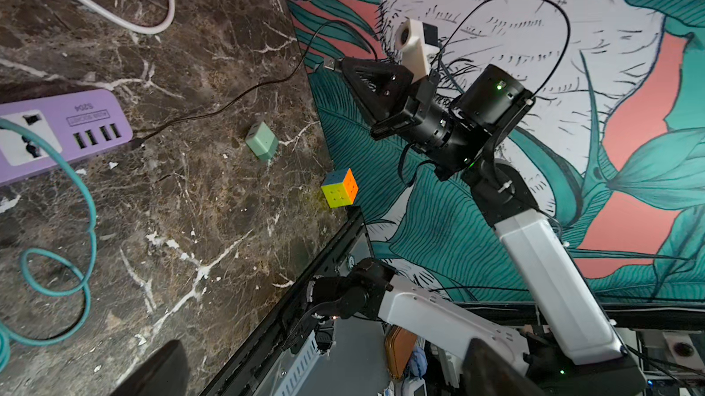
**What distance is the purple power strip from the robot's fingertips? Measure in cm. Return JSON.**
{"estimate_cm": 28.3}

